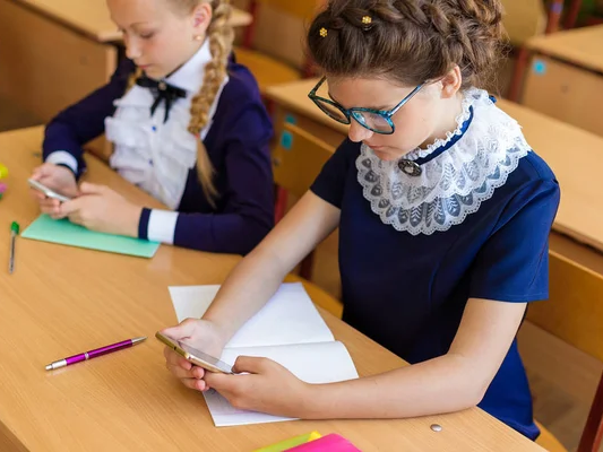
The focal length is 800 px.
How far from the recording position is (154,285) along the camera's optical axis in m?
1.37

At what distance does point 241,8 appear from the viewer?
4546 mm

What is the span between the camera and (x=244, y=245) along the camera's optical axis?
1586mm

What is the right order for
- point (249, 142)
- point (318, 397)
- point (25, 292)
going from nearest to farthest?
point (318, 397), point (25, 292), point (249, 142)

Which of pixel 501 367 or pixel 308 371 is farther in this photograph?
pixel 501 367

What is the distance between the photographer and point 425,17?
42.8 inches

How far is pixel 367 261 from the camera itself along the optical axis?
141cm

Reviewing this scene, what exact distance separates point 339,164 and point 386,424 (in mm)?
518

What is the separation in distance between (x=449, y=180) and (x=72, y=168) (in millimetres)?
837

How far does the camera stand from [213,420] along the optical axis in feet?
3.51

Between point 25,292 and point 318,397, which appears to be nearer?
point 318,397

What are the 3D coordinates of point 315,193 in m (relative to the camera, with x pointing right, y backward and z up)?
(0.02, -1.46, 0.06)

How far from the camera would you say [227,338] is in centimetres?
124

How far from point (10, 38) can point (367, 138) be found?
97.5 inches

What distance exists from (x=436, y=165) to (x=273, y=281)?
340mm

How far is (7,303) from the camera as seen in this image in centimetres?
126

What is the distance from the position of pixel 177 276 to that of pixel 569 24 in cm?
406

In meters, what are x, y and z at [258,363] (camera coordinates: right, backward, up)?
(-0.06, -1.09, -0.19)

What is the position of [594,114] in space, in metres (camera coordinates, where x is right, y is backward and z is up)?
(1.14, -3.11, 0.43)

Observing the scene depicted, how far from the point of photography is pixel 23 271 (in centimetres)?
135

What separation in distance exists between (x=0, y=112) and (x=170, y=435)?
3185 millimetres

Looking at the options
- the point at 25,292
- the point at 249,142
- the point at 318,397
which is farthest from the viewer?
the point at 249,142
